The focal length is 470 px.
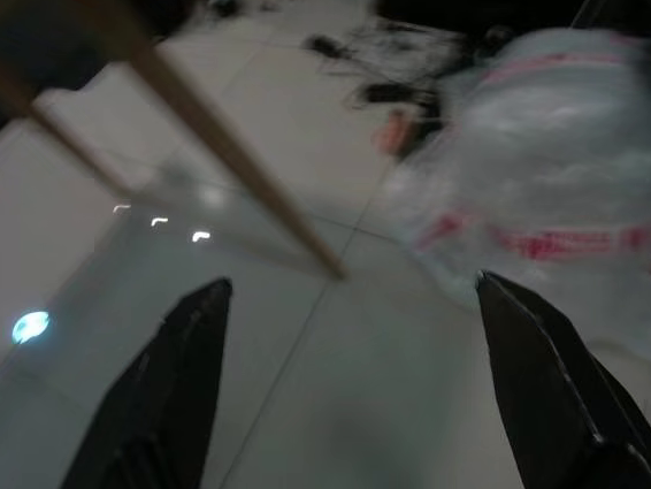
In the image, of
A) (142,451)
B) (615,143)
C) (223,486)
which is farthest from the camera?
(223,486)

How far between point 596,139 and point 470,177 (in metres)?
0.184

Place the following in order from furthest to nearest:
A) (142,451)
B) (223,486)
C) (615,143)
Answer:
1. (223,486)
2. (615,143)
3. (142,451)

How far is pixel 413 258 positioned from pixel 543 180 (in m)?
0.322

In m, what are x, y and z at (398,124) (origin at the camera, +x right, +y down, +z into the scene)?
(0.176, -0.290, 1.127)

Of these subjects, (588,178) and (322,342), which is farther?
(322,342)

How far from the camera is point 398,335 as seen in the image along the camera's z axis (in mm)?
869

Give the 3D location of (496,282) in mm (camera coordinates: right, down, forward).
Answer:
(38, 8, 104)

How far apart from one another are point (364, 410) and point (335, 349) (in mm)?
119

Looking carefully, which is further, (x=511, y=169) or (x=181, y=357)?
(x=511, y=169)

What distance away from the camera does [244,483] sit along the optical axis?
792 mm

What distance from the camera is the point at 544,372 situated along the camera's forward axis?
0.263 feet

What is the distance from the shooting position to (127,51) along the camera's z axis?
470mm

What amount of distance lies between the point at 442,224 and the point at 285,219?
311mm

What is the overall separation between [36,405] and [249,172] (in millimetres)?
646

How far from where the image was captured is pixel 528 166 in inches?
26.31

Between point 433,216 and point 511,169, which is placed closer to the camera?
point 511,169

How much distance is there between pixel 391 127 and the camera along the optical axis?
3.708 feet

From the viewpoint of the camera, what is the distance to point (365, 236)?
0.988 metres

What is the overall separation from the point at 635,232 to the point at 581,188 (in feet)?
0.336

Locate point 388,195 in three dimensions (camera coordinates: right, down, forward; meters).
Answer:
(0.136, -0.109, 1.025)

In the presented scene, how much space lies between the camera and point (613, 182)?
0.637 m

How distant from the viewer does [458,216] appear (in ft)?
2.783
